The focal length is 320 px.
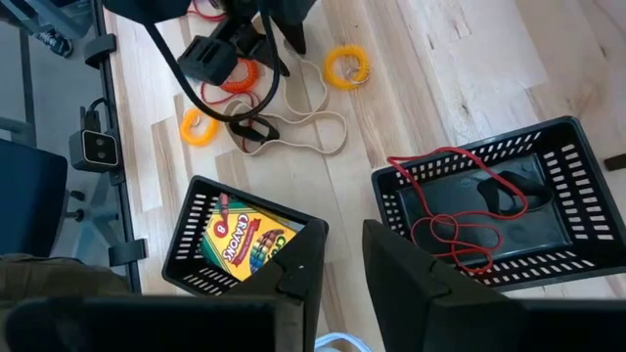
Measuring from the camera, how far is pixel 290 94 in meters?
0.363

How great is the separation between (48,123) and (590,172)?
7.380 feet

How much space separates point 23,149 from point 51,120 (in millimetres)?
998

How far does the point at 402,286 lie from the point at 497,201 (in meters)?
0.256

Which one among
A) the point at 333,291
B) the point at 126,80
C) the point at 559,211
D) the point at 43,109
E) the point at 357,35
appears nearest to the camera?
the point at 559,211

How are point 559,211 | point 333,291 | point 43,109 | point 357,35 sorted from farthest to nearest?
point 43,109, point 357,35, point 333,291, point 559,211

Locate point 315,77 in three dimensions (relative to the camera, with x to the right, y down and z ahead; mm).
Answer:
(2, -112, 356)

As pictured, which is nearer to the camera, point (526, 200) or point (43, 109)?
point (526, 200)

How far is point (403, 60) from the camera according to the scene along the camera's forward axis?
1.076ft

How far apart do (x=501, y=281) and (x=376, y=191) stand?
0.115m

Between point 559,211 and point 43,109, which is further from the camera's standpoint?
point 43,109

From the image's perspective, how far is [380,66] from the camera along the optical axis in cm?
33.5

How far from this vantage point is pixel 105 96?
0.458 metres

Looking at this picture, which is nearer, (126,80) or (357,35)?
(357,35)

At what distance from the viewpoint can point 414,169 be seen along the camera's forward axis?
10.66 inches

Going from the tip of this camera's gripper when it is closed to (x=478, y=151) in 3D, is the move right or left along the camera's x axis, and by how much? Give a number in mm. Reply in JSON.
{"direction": "right", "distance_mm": 123}

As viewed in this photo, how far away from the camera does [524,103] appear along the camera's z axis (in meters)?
0.288

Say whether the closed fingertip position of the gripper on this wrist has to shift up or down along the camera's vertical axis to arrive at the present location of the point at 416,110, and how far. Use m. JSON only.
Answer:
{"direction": "up", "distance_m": 0.086}

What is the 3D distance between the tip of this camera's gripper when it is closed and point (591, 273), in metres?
0.213

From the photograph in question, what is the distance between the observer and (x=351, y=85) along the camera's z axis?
0.339 m

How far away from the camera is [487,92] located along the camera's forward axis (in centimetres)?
29.9

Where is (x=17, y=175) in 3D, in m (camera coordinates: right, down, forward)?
(-0.877, -0.006, 0.931)

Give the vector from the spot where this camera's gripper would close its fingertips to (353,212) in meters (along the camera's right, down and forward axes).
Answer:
(0.030, 0.017, 0.217)

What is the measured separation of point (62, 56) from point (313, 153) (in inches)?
80.74

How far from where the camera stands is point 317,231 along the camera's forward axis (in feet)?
0.303

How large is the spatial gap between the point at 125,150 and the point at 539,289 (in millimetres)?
497

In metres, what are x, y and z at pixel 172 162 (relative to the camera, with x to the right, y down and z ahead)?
(-0.181, -0.019, 0.406)
